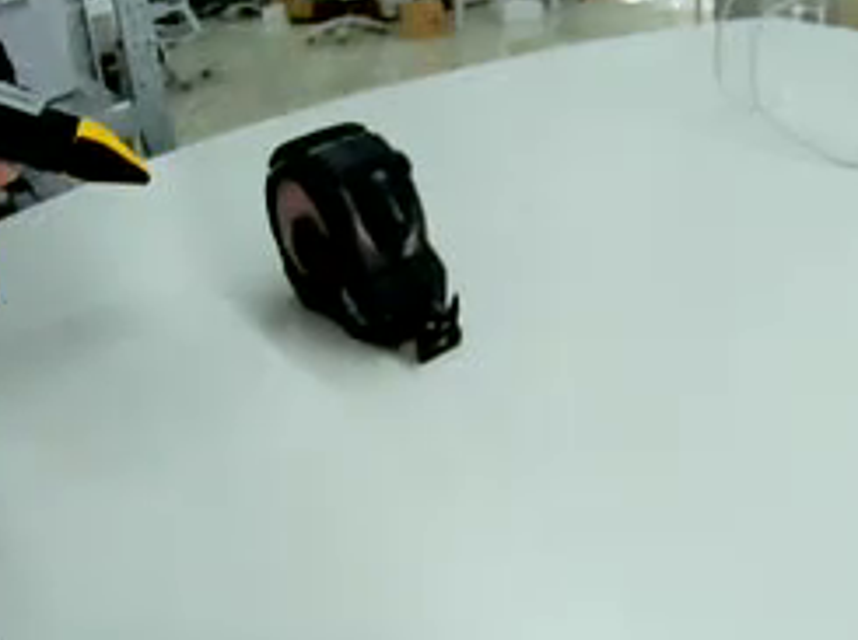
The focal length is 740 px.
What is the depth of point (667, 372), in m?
0.288
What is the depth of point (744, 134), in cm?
51.8
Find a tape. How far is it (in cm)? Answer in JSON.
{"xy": [358, 232], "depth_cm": 29.6}
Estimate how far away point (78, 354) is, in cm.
33.7
